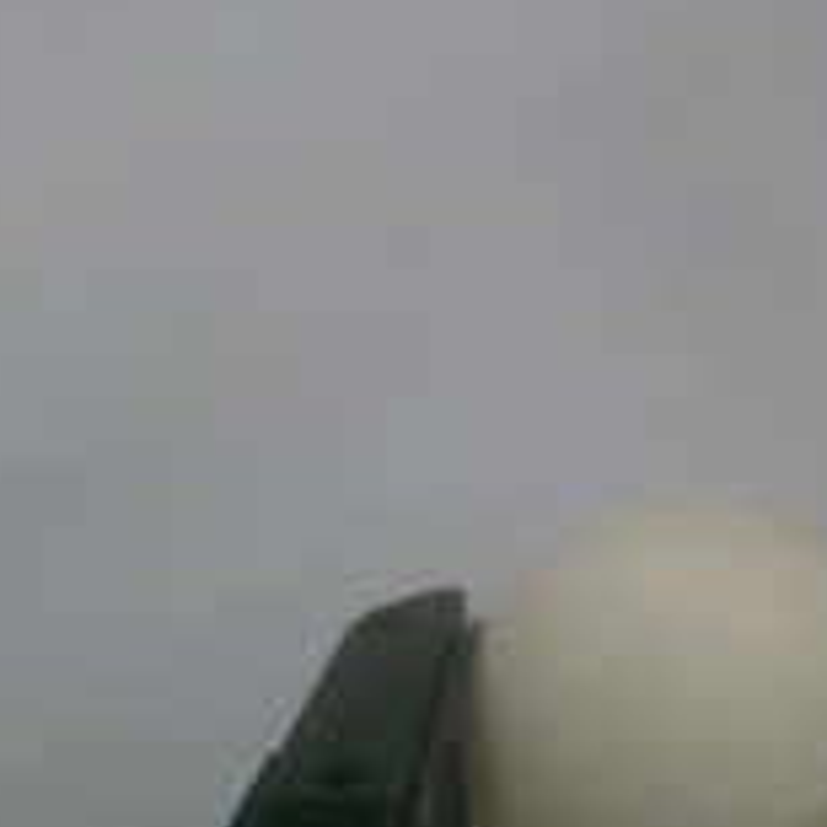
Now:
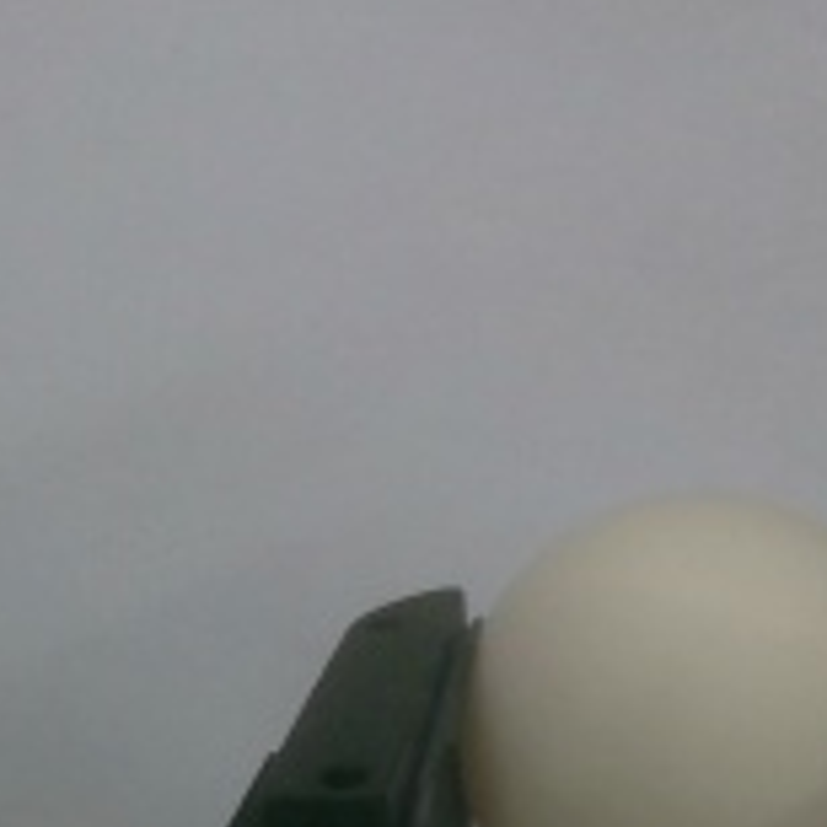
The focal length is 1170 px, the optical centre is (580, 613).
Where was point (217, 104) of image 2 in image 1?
out of view
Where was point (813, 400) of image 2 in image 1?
[501, 381]
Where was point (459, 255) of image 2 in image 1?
[28, 256]
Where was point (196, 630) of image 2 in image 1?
out of view
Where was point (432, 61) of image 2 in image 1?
[12, 22]
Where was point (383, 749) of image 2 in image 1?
on the gripper
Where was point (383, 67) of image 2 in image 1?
out of view
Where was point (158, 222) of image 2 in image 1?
out of view
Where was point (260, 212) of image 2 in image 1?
out of view
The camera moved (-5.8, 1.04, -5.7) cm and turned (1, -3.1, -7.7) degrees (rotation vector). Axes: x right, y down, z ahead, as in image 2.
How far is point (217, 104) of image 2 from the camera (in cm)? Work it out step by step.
Match in image 1: out of view, so can't triangulate
Estimated depth ≈ 31.0 cm
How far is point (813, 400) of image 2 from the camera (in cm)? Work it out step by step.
Match in image 1: (501, 381)
Lens distortion: small
Corrected for the turn = (501, 381) rotated by (-1, 3.1, 7.7) degrees = (595, 398)
Disparity in x = 595 − 813 = -218 px
Pixels from centre = 595 − 580 = 15 px
Depth = (focal length × move right − pixels from centre × move ahead) / disparity = (1170 × (-5.8) − 15 × (-5.7)) / (-218) = (-6786 − (-85.5)) / (-218) = -6700.5 / (-218) = 30.7 cm
